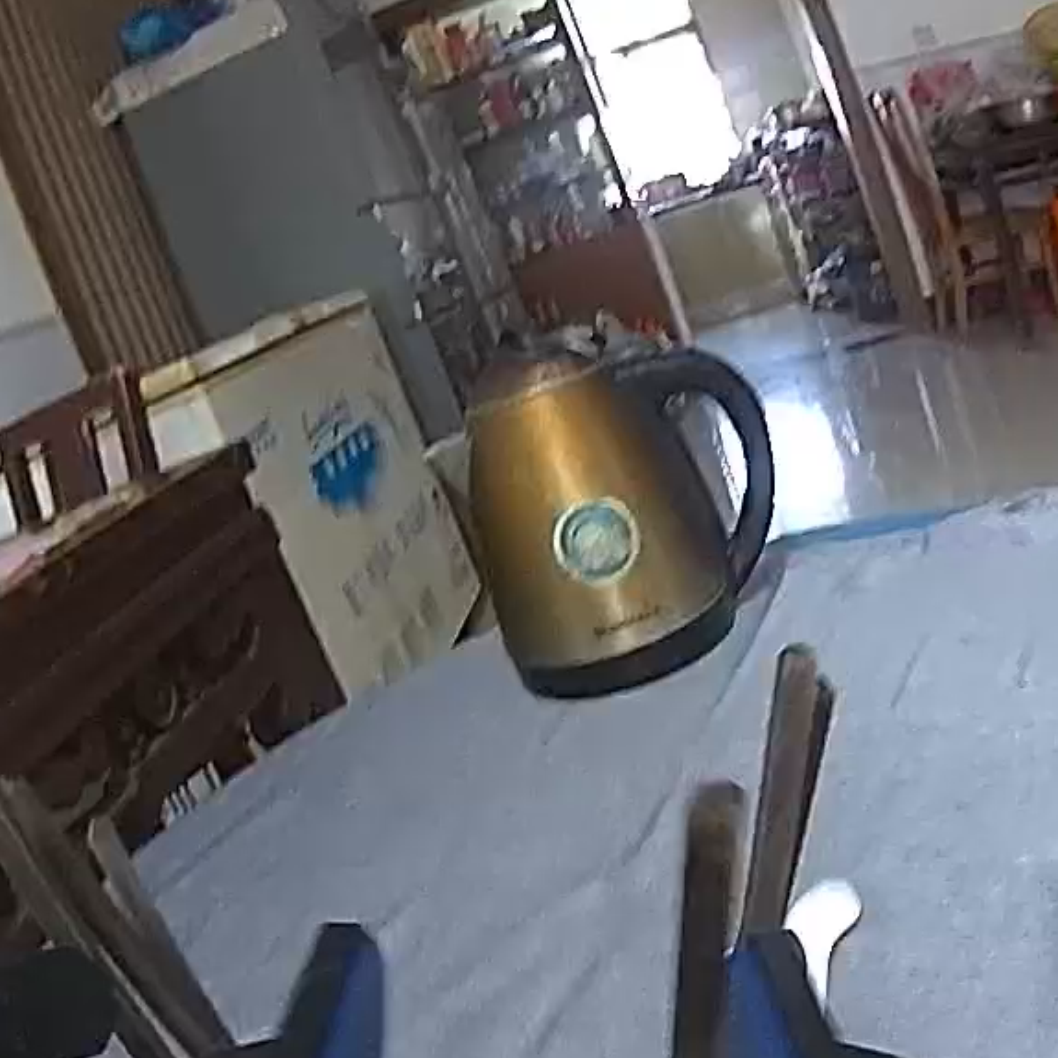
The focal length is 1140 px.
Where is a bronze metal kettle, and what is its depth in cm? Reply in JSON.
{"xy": [609, 562], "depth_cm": 69.7}
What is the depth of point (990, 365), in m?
3.497
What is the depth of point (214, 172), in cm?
284.0
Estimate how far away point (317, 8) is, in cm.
278.5
